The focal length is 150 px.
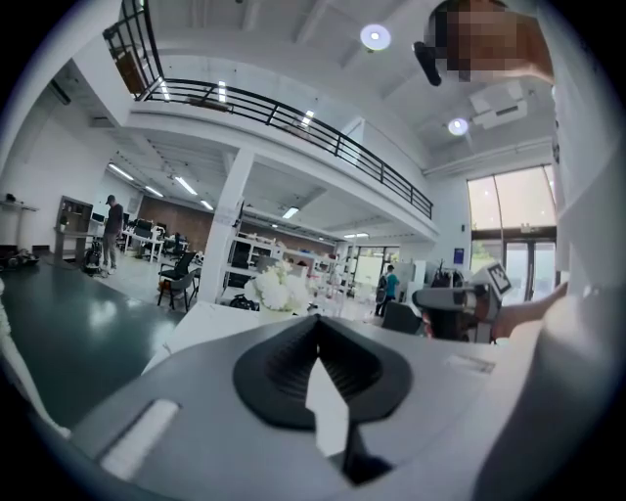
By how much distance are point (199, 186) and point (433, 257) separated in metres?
7.694

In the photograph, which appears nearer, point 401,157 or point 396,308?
point 396,308

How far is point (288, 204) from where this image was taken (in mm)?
4216

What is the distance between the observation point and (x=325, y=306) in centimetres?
243.3

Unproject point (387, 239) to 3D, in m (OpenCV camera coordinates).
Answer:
(2.903, -0.266, 5.544)

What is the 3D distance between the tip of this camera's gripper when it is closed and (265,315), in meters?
0.232

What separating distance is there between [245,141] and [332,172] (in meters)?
1.430

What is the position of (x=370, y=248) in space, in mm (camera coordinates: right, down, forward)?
(2428, 95, 6276)

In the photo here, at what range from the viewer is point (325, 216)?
487.3 centimetres

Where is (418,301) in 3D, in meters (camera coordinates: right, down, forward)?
(0.162, 0.088, 0.196)

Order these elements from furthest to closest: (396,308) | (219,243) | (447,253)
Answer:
(447,253) > (219,243) > (396,308)

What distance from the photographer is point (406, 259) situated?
4.735 metres

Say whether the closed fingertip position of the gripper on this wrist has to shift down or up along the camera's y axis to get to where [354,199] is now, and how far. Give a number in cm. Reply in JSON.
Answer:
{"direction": "up", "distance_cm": 93.1}

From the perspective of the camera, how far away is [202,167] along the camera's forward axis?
8.811 ft

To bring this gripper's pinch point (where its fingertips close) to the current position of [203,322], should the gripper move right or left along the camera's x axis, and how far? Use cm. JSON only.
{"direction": "left", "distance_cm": 45.6}

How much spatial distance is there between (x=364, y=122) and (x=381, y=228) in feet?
11.247

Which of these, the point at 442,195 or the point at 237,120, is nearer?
the point at 237,120

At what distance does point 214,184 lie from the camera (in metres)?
3.544

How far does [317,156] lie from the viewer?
2103mm

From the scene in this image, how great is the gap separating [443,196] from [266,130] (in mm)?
5447

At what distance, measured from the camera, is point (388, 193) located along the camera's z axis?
9.244 ft

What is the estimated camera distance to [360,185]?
2.561m

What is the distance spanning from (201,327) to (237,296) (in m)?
1.348

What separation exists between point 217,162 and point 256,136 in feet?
4.684

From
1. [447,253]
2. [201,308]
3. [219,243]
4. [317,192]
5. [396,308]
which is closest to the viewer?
[201,308]

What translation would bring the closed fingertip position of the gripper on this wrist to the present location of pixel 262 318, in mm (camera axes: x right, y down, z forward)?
(-124, 107, 186)

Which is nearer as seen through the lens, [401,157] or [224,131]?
[224,131]
